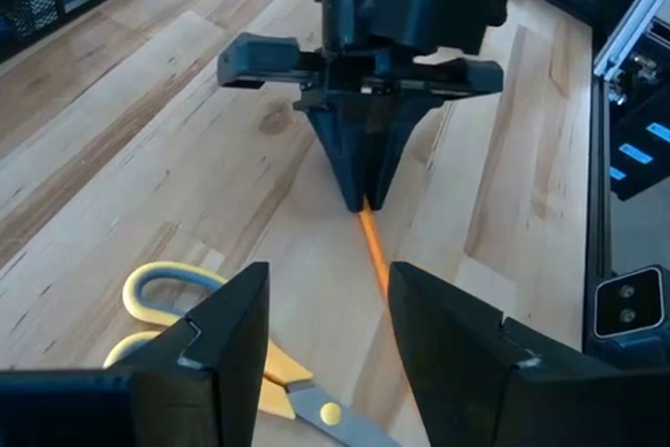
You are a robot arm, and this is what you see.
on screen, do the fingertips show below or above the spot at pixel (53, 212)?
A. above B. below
B
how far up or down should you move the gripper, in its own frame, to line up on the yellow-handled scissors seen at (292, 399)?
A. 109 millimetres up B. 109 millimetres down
B
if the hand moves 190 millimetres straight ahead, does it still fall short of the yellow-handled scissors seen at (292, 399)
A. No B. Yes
A
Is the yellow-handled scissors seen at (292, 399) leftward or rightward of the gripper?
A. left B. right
A
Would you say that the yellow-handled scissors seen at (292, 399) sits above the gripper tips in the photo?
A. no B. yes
A
